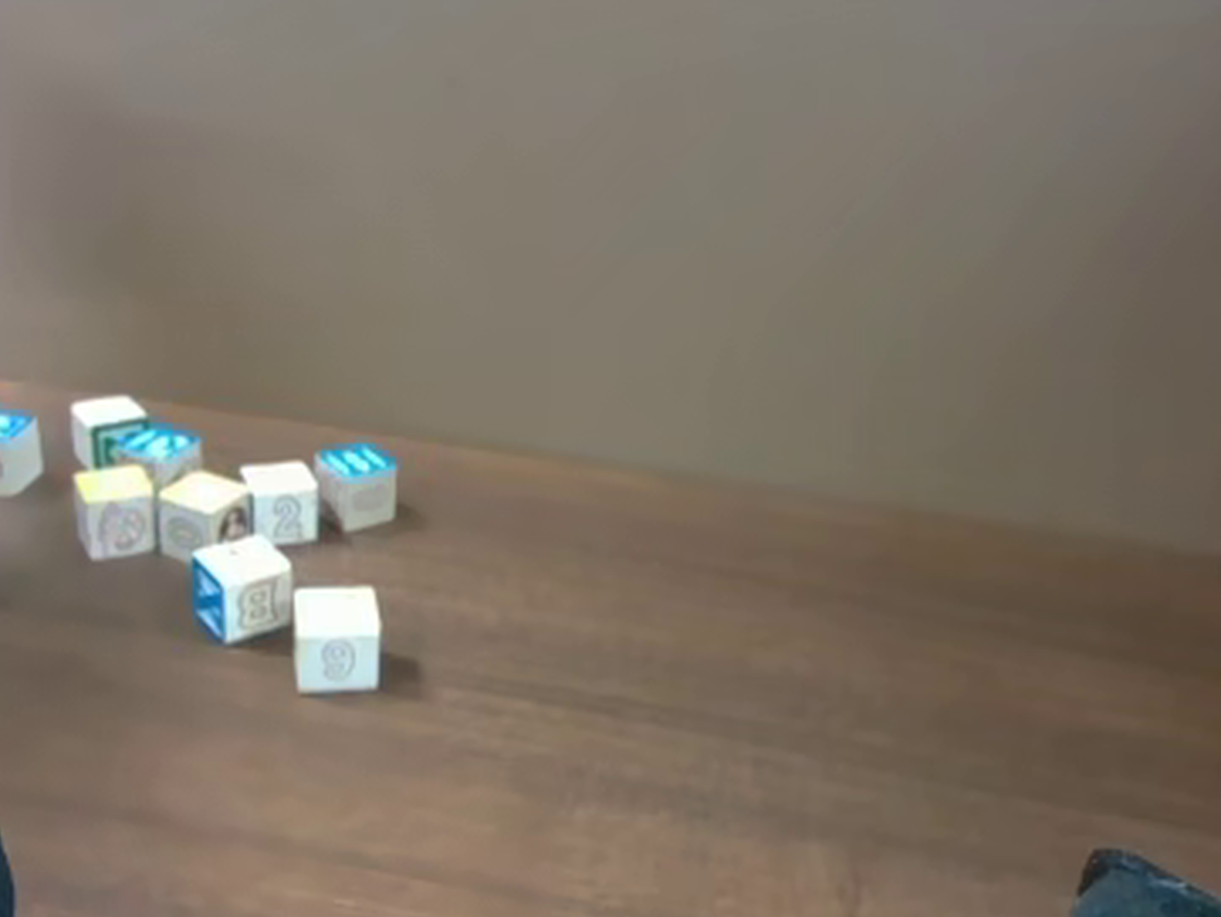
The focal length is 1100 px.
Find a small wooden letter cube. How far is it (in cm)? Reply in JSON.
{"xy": [113, 488], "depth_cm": 48.4}
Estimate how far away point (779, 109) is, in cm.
54.8
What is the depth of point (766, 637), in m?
0.48
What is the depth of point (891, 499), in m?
0.63
